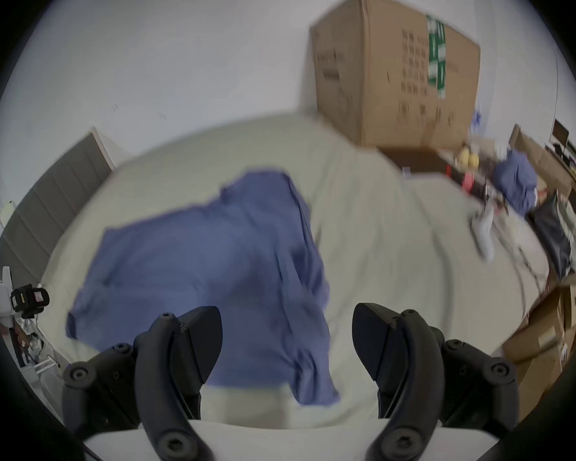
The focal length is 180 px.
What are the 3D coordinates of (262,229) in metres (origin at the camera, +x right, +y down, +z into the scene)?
(-0.047, -0.001, 0.330)

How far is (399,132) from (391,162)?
0.456 feet

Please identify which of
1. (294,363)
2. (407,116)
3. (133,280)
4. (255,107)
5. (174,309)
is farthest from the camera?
(255,107)

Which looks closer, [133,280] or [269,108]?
[133,280]

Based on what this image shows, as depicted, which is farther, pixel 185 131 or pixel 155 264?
pixel 185 131

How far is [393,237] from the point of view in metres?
0.30

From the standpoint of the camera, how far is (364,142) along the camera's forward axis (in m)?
0.51

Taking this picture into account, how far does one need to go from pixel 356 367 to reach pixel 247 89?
1.17 metres

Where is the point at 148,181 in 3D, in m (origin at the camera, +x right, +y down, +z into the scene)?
(-0.539, -0.183, 0.562)

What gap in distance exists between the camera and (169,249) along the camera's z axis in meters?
0.33

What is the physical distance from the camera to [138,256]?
1.010ft

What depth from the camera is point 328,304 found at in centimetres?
24.3

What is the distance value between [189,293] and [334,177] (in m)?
0.39

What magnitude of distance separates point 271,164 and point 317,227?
262 mm

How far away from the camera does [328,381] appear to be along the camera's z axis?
0.17 m

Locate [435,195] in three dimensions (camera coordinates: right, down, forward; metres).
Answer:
(0.364, -0.082, 0.351)

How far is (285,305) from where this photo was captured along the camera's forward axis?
0.791ft

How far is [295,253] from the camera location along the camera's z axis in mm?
294

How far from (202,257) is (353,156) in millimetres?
468

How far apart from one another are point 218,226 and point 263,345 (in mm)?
233

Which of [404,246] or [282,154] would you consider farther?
[282,154]

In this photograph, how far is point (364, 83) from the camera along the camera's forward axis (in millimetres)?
366

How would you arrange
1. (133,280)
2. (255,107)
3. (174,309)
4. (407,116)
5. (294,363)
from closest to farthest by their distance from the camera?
1. (294,363)
2. (174,309)
3. (133,280)
4. (407,116)
5. (255,107)
